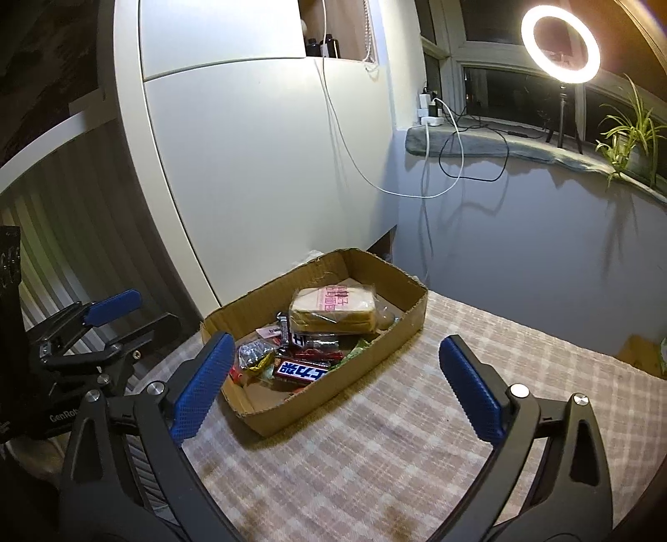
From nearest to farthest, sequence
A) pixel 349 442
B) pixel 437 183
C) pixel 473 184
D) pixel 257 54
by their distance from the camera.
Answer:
1. pixel 349 442
2. pixel 257 54
3. pixel 473 184
4. pixel 437 183

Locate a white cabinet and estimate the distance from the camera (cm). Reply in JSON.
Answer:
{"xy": [258, 166], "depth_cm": 39.6}

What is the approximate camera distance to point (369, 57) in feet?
1.792

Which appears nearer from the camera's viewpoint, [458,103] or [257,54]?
[257,54]

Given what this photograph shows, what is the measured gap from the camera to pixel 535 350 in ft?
0.825

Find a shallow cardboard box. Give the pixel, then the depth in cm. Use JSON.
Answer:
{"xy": [333, 386], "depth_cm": 24.5}

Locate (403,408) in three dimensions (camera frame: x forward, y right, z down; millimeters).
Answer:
(239, 74, 157)

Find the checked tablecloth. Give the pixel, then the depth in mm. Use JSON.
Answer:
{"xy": [416, 437], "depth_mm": 208}

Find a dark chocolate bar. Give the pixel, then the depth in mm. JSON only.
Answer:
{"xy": [300, 371], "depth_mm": 262}

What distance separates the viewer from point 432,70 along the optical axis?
3.026ft

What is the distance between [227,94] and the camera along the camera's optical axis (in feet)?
0.998

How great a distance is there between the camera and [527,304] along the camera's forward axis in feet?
2.082

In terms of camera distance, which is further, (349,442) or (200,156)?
(200,156)

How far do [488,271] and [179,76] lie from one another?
2.886ft

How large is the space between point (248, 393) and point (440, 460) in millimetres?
229

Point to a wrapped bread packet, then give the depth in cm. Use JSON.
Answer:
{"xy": [333, 308], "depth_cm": 29.7}

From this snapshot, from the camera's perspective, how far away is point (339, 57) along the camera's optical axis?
59.2 cm

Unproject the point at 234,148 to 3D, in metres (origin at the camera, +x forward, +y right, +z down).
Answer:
(0.350, -0.156, -0.179)

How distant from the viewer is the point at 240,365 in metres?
0.279

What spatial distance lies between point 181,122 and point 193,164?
67 millimetres

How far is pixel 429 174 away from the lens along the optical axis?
2.233 feet

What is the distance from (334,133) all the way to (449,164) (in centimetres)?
33.7
